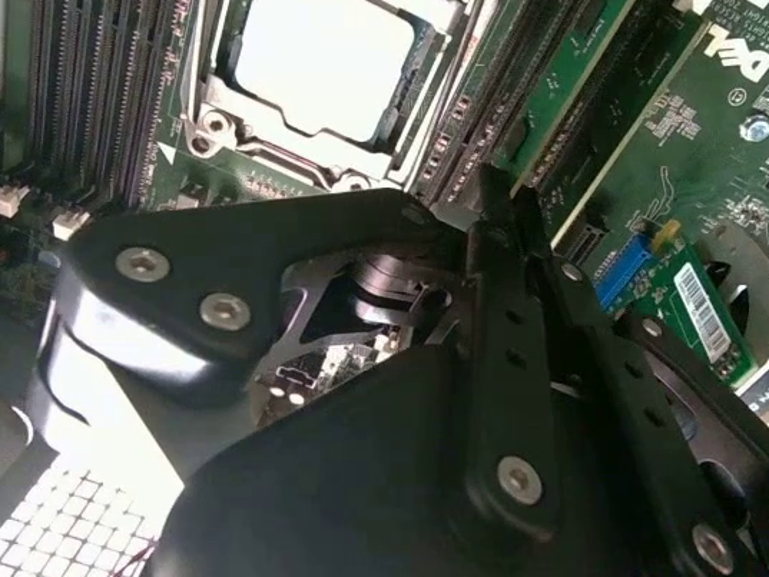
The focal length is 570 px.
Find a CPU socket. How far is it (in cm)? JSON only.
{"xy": [345, 15], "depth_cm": 15.1}
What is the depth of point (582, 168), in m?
0.158
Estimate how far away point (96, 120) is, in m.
0.179
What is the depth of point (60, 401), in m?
0.078
